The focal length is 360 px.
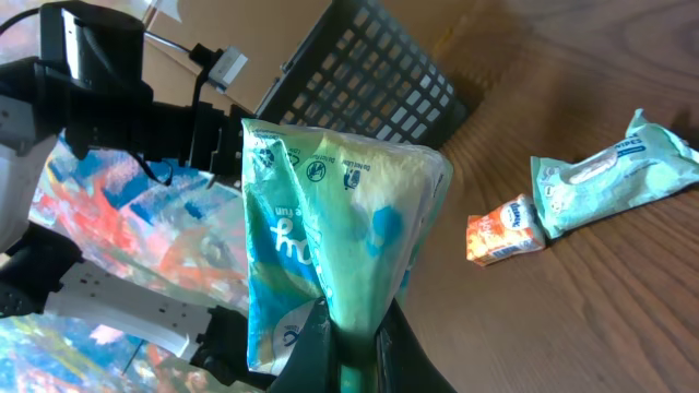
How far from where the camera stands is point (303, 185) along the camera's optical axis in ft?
0.28

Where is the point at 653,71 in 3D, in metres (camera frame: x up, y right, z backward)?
(0.118, 0.293, -0.334)

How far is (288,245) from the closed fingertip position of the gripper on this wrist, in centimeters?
2.6

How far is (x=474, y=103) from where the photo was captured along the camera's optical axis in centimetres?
58.5

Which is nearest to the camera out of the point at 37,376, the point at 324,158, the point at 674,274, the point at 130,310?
the point at 324,158

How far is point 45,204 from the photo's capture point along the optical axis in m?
1.04

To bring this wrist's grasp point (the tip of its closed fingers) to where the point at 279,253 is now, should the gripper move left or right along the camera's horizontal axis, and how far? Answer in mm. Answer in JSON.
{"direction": "left", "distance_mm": 18}

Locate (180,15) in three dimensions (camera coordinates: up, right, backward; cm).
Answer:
(43.0, -39.7, -84.1)

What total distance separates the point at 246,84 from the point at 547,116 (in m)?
0.73

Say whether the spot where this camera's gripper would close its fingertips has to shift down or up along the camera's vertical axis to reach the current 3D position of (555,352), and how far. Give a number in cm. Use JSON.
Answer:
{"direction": "down", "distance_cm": 8.6}

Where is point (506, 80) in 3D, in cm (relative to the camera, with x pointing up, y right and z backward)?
(17.8, 24.7, -54.4)

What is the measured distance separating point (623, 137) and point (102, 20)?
465mm

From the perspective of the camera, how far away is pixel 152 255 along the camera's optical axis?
1147mm

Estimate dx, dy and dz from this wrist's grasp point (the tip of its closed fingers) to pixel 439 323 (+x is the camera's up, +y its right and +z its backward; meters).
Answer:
(-0.106, 0.102, -0.292)

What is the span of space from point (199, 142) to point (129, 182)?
33.80 inches

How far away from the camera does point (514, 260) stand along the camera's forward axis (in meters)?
0.35

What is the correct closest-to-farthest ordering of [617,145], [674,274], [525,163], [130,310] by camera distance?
[674,274], [617,145], [525,163], [130,310]

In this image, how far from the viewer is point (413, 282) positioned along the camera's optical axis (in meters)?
0.47

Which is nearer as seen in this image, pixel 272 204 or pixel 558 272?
pixel 272 204

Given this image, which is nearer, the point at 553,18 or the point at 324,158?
the point at 324,158

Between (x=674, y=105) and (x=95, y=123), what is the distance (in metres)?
0.51

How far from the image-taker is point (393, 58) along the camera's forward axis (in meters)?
0.51

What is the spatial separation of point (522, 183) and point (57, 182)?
1.21 metres

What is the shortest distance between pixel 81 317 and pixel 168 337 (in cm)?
11.0

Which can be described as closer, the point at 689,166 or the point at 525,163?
the point at 689,166

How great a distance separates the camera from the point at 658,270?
245mm

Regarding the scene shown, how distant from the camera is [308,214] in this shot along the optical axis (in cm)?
8.4
